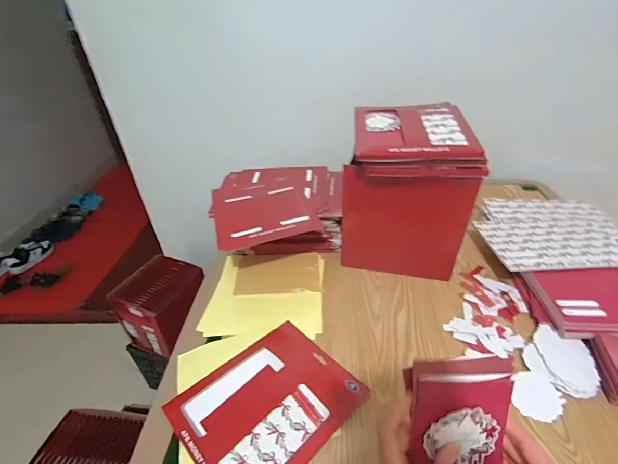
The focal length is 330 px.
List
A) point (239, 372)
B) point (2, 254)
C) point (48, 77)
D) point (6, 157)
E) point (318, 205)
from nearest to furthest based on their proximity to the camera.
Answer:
1. point (239, 372)
2. point (318, 205)
3. point (2, 254)
4. point (6, 157)
5. point (48, 77)

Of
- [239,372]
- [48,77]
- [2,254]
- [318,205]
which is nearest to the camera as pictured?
[239,372]

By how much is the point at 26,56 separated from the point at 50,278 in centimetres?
112.1

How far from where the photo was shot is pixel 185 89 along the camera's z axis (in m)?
1.00

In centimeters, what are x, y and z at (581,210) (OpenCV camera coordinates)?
(62.6, -4.8, 73.8)

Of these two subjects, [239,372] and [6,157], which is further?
[6,157]

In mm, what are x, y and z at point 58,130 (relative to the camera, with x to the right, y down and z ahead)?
(-1291, -525, 1775)

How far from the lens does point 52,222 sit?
1.60 meters

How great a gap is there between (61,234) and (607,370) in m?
2.00

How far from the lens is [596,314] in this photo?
498 millimetres

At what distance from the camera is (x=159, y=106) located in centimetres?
97.2

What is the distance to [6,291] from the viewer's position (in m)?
1.32

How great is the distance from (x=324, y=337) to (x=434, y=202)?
30.8cm

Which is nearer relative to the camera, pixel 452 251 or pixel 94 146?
pixel 452 251

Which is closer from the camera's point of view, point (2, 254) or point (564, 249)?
point (564, 249)

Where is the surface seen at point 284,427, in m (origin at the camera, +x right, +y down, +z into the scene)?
(-0.030, 0.252, 0.422)

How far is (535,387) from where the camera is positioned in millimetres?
463

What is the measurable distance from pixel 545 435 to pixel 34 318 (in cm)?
173.5

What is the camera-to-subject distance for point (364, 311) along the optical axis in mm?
599

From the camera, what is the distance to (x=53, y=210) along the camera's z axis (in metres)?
1.62

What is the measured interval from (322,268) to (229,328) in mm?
221

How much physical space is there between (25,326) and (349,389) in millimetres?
1505

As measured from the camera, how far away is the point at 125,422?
0.69m
